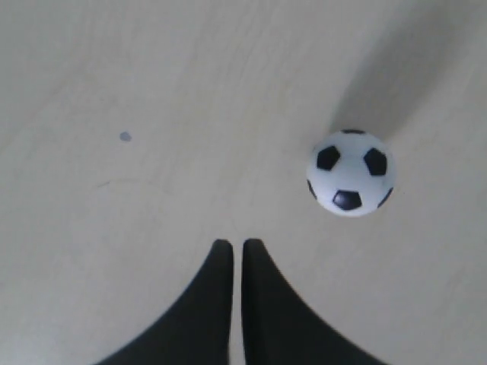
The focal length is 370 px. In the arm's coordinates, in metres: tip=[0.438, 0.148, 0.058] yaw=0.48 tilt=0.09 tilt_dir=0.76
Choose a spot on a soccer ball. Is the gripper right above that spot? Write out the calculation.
Soccer ball: at (351, 174)
Where the gripper would land: (228, 192)
Gap right in the image ≈ 0.044 m
Gap up in the image ≈ 0.022 m
Image right, in the arm's axes = (cos(yaw), sin(yaw)) = (cos(0.48), sin(0.48)) = (0.887, 0.462)
Image up, in the arm's axes = (-sin(yaw), cos(yaw)) = (-0.462, 0.887)
Move = gap right × image right + gap up × image up = 0.044 × (0.887, 0.462) + 0.022 × (-0.462, 0.887) = (0.029, 0.040) m
Target = tip + move = (0.438, 0.148) + (0.029, 0.040) = (0.467, 0.188) m
Distance to move = √(0.029² + 0.040²) = 0.049 m
Lined up (within 0.02 m)? 0.049 ≥ 0.02, so no
